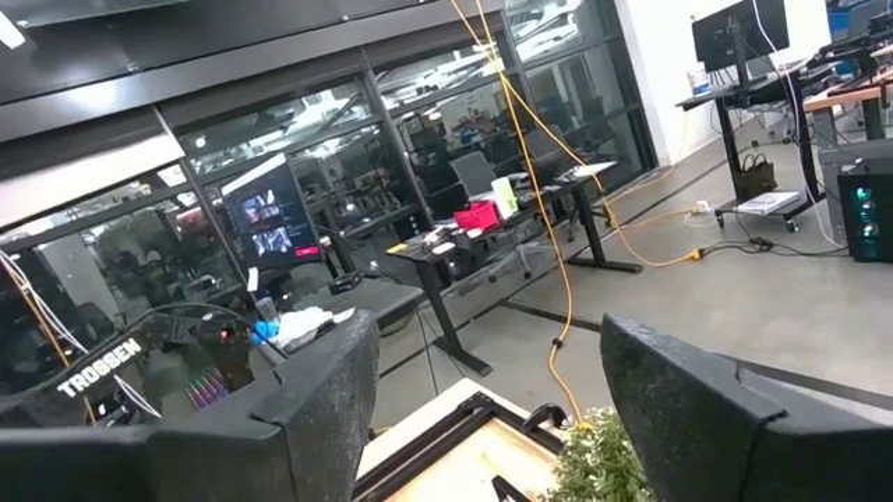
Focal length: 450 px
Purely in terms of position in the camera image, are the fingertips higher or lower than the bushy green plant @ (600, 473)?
higher

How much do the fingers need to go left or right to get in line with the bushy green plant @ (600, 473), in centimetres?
12.5 centimetres to the right

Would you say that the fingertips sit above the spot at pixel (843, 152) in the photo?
no

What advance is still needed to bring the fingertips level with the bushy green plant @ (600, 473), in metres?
0.224 metres

